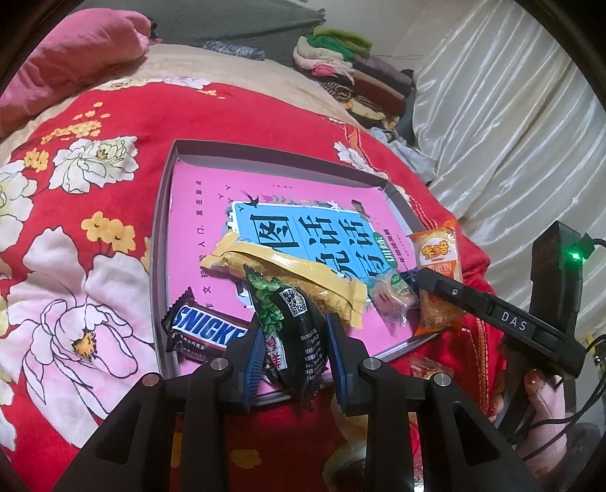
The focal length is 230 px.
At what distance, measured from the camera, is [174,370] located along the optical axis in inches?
3.91

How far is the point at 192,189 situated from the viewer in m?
0.189

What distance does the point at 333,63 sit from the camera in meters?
1.150

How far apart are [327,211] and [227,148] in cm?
12.9

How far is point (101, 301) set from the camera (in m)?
0.110

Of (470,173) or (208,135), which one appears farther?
(470,173)

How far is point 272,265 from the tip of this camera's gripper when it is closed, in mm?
38

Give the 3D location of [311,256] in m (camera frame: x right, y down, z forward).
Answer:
(0.012, -0.002, 0.205)

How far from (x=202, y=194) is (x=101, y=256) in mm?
108

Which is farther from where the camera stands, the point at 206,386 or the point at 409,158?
the point at 409,158

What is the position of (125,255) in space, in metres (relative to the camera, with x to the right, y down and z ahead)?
(-0.109, -0.002, 0.119)

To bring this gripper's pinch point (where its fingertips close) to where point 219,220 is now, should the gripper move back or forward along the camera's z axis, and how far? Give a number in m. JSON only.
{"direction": "forward", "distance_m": 0.055}

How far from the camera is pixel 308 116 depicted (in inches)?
18.62

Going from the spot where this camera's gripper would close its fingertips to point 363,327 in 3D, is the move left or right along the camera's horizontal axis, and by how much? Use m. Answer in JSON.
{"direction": "right", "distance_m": 0.054}

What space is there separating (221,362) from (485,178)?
160.3cm

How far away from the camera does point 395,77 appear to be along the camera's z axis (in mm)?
1276

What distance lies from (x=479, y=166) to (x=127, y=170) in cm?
162.1

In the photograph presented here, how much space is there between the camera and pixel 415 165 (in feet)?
4.091

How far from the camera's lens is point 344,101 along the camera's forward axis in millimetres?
1293

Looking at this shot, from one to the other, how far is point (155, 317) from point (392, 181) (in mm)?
447

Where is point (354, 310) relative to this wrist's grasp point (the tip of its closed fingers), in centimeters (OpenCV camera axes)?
(3.7, 0.0, 2.0)

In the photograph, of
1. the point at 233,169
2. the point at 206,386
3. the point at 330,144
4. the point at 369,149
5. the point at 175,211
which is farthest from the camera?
the point at 369,149

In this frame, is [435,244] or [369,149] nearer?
[435,244]

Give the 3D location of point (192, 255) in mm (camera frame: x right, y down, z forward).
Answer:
(-76, -3, 156)

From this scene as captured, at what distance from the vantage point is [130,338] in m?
0.109

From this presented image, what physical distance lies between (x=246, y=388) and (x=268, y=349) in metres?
0.038

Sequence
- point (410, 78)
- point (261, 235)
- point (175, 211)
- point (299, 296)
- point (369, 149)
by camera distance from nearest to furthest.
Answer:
point (299, 296) → point (175, 211) → point (261, 235) → point (369, 149) → point (410, 78)
